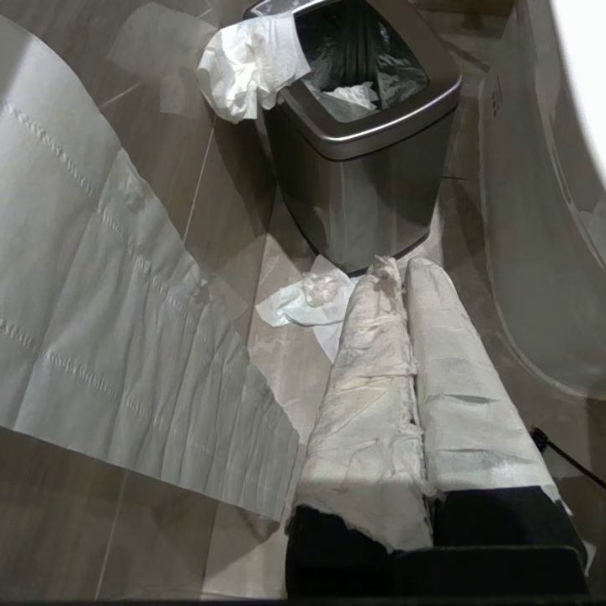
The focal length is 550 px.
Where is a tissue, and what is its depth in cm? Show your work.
Location: (252, 61)
Endpoints: (200, 85), (303, 52)
Apparent size = sqrt((303 - 200)**2 + (85 - 52)**2) = 108 px
Physical size ~ 10.6 cm
Depth = focal length * physical size / apparent size = 550 * 10.6 / 108 = 54.0 cm
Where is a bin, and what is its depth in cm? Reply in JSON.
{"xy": [358, 156], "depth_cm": 55.5}
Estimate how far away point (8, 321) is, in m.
0.149
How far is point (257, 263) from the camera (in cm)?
80.8
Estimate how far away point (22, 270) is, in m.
0.152
